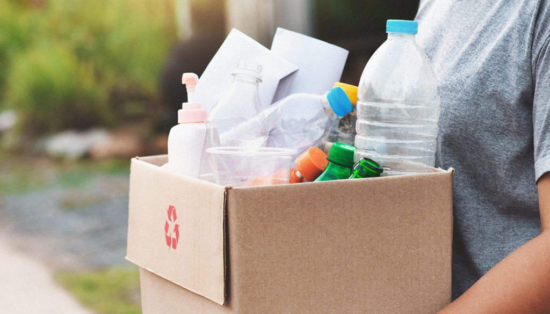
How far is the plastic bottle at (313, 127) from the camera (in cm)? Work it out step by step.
Edge pixels: (266, 146), (351, 103)
True span: about 10.4 cm
Span in the image = sqrt((351 - 266)^2 + (146 - 103)^2) = 95 px
Focal length: about 1380 px
Depth = focal length * true span / span in the image = 1380 * 10.4 / 95 = 151.1 cm
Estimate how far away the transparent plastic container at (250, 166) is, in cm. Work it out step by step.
Edge pixels: (206, 150), (294, 153)
True span: about 8.8 cm
Span in the image = sqrt((294 - 206)^2 + (153 - 150)^2) = 88 px
Depth = focal length * true span / span in the image = 1380 * 8.8 / 88 = 138.0 cm
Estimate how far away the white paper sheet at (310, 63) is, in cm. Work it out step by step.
Edge pixels: (270, 50), (348, 51)
True span: about 8.7 cm
Span in the image = sqrt((348 - 270)^2 + (51 - 50)^2) = 78 px
Depth = focal length * true span / span in the image = 1380 * 8.7 / 78 = 153.9 cm
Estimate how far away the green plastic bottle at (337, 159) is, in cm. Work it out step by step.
Edge pixels: (345, 143), (327, 180)
True span: about 4.1 cm
Span in the image = sqrt((345 - 327)^2 + (180 - 143)^2) = 41 px
Depth = focal length * true span / span in the image = 1380 * 4.1 / 41 = 138.0 cm
